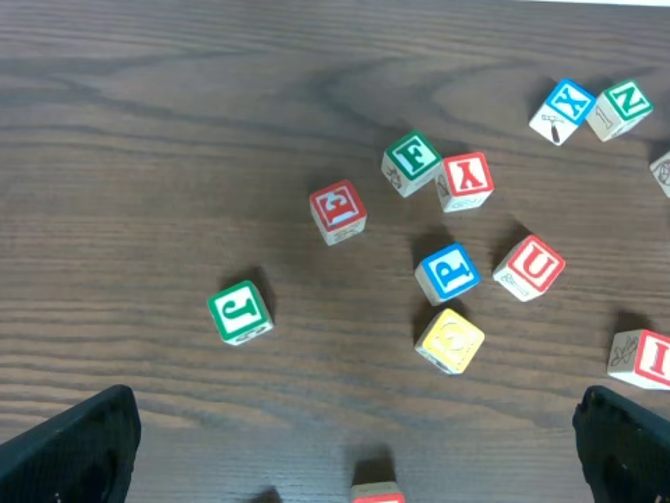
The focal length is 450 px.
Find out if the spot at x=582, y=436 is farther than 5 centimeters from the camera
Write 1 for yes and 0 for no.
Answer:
1
